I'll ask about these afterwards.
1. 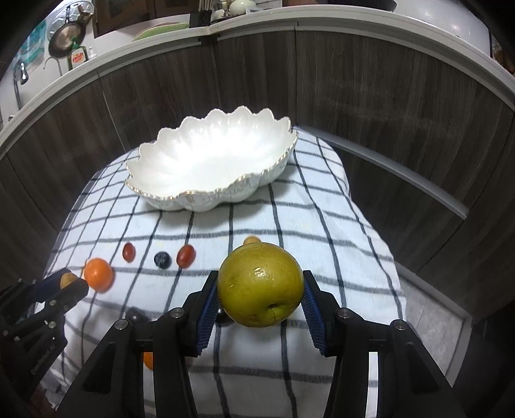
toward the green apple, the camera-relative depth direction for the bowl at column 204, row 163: closer
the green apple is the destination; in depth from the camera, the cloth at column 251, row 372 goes closer
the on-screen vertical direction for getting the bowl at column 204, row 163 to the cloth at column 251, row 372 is down
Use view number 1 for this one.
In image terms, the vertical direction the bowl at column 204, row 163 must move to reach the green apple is down.
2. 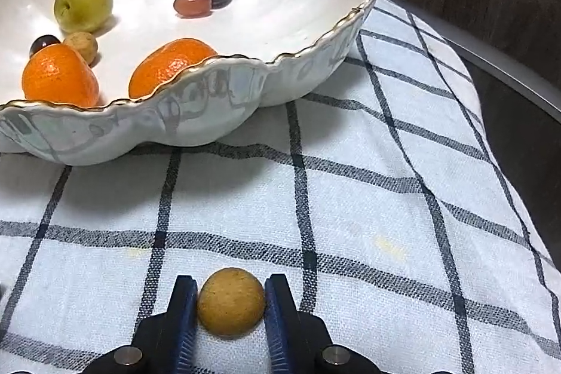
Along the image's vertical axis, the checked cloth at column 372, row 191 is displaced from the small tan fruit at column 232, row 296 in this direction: up.
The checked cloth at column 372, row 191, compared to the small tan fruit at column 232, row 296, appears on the right side in the image.
